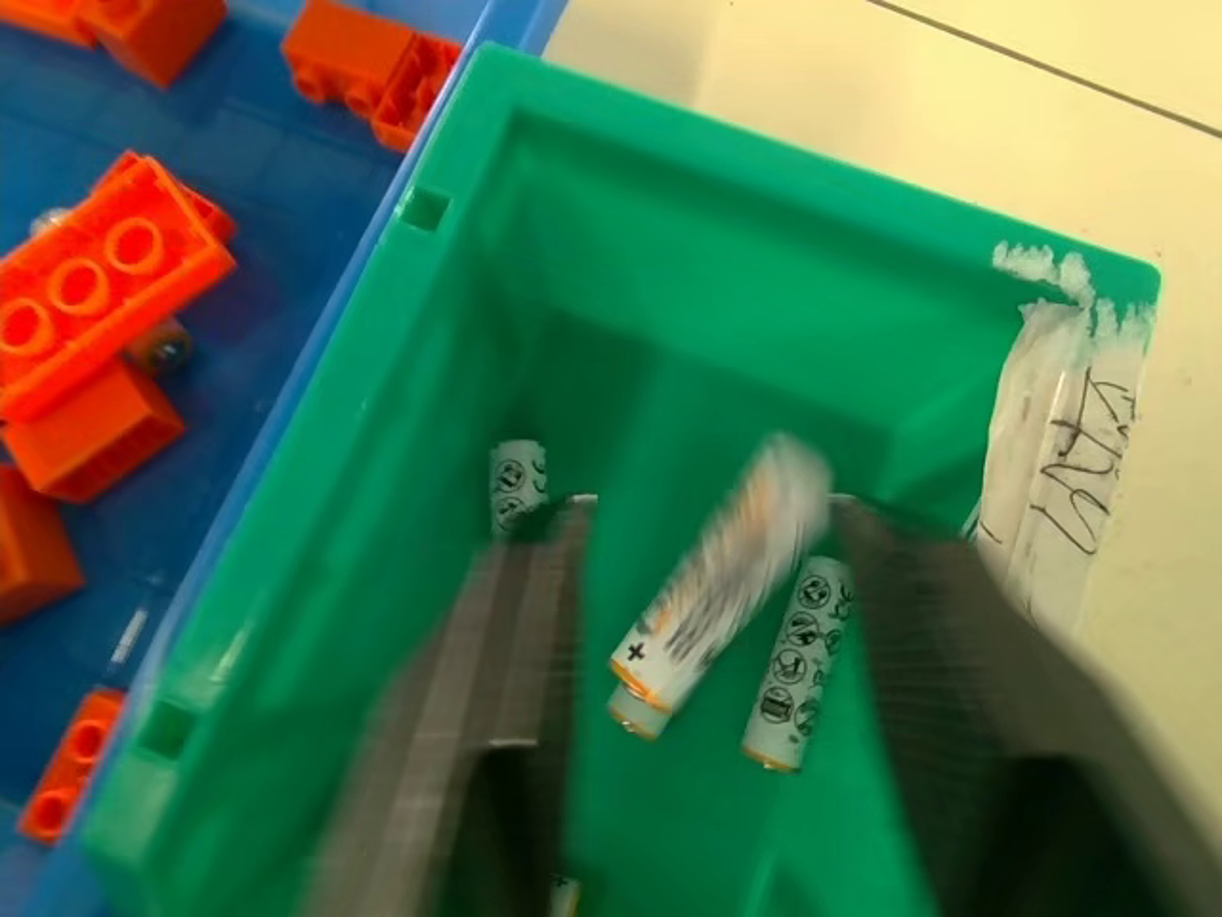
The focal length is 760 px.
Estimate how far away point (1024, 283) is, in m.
0.113
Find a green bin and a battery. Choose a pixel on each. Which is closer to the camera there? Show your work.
Green bin: at (579, 329), depth ≈ 18.2 cm
Battery: at (787, 702), depth ≈ 16.2 cm
Compare the depths: 16.2 < 18.2
Answer: battery
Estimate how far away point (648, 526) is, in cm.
17.3
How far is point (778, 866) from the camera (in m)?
0.157
